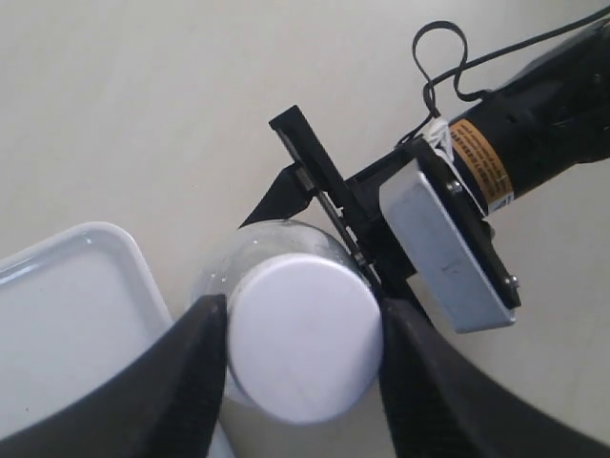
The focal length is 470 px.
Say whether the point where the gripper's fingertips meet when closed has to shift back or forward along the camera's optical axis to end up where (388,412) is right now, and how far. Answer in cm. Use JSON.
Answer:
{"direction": "back", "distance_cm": 5.0}

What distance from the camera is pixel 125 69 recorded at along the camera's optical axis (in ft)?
1.175

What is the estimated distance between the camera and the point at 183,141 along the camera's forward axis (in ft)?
1.154

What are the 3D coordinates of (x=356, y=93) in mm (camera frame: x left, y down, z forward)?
(-43, -91, 375)

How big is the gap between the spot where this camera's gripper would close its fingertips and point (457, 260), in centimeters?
8.2

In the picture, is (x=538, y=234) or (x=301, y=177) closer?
(x=301, y=177)

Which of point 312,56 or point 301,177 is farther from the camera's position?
point 312,56

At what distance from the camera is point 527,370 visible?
1.138ft

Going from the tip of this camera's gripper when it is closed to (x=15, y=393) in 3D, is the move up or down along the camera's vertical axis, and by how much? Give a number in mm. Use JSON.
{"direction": "down", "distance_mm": 87}

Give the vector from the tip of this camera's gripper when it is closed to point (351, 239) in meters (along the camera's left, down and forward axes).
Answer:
(-0.023, -0.015, 0.126)

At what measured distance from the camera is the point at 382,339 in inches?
4.36

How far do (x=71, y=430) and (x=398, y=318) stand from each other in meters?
0.066

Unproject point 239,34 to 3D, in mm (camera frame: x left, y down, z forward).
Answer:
(50, -137, 373)

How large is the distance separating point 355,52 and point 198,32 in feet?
0.412

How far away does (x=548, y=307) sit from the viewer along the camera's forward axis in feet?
1.174

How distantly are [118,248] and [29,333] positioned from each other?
7.7 centimetres

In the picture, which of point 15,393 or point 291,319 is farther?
point 15,393

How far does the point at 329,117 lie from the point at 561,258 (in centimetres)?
21.0

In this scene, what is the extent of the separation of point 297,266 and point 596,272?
0.347m

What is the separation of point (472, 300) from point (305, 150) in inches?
4.40

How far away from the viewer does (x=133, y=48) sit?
1.188 ft

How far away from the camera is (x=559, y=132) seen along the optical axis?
228 mm

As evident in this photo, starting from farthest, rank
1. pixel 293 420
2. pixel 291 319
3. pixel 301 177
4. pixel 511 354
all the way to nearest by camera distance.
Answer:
pixel 511 354
pixel 301 177
pixel 291 319
pixel 293 420

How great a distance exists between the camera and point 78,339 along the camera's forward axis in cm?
31.5

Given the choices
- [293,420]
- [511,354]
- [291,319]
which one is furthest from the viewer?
[511,354]

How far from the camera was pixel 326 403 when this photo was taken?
72 mm

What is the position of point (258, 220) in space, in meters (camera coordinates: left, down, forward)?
(0.024, 0.007, 0.248)
